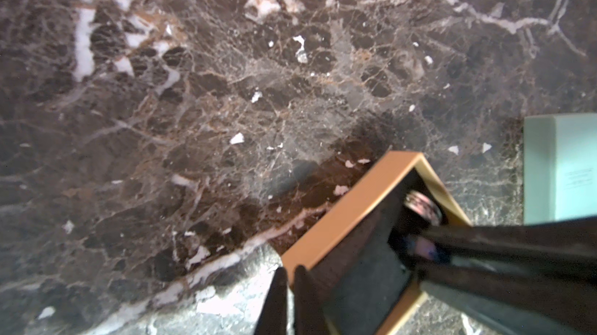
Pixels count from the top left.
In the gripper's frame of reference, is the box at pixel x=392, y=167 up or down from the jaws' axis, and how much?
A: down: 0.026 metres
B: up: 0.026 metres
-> B
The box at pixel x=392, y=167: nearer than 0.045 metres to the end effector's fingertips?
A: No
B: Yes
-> A
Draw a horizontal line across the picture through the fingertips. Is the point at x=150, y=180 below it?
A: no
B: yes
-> A
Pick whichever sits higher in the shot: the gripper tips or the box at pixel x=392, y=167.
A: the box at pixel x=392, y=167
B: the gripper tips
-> A
